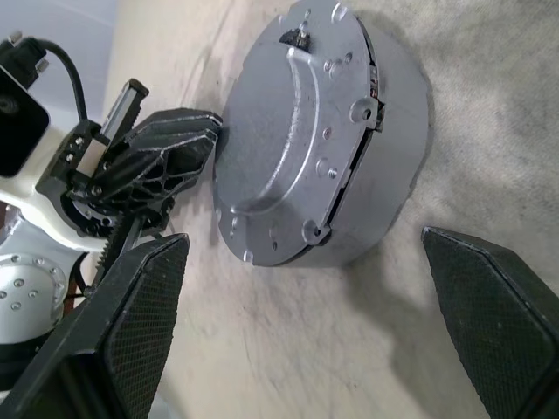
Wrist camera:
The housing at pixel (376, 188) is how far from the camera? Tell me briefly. Maybe 100 mm.
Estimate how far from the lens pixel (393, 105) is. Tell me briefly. 97 mm.
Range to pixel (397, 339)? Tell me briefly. Pixel (397, 339) sits about 110 mm away.
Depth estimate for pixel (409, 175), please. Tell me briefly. 107 mm, roughly.
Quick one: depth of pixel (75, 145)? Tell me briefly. Around 160 mm.
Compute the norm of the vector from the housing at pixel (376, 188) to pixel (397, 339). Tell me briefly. They're about 50 mm apart.
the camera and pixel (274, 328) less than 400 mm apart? Yes
